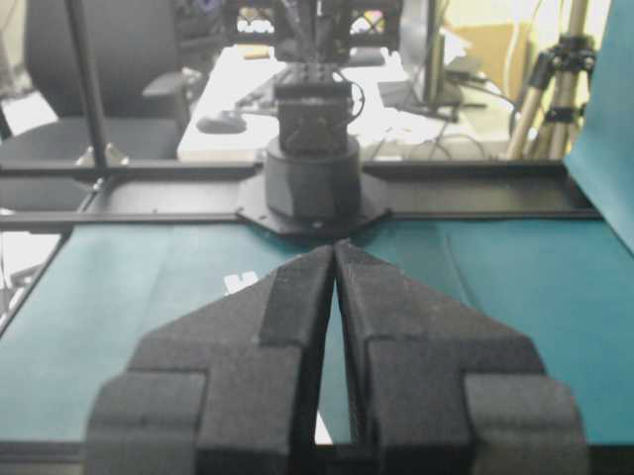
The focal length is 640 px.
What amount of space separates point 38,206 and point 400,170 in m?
0.513

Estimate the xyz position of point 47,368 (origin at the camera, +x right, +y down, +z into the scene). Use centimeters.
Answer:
(-22.1, 10.2, 53.6)

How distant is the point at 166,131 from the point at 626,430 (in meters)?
1.244

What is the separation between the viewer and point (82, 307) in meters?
0.607

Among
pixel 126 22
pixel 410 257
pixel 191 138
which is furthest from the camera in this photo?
pixel 126 22

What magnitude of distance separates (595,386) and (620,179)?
0.292 m

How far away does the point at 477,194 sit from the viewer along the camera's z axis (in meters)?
0.816

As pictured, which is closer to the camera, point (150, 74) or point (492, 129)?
point (492, 129)

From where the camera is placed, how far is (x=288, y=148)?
2.306 ft

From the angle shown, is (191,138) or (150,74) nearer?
(191,138)

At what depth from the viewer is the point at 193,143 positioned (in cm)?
108.8

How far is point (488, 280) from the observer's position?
2.106 ft

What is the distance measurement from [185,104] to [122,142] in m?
0.169

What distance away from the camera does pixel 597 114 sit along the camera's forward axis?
763mm

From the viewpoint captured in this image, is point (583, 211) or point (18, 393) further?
point (583, 211)

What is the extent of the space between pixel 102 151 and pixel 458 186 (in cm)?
46.1

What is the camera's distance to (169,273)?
0.656 meters

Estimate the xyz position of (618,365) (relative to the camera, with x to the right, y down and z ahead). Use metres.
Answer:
(0.254, 0.099, 0.534)

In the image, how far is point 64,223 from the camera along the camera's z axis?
749 millimetres

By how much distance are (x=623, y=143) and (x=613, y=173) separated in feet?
0.129

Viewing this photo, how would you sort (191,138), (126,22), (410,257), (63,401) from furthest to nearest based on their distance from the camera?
(126,22) > (191,138) > (410,257) > (63,401)

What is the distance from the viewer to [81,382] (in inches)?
20.63

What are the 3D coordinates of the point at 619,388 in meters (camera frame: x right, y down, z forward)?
(0.243, 0.113, 0.511)
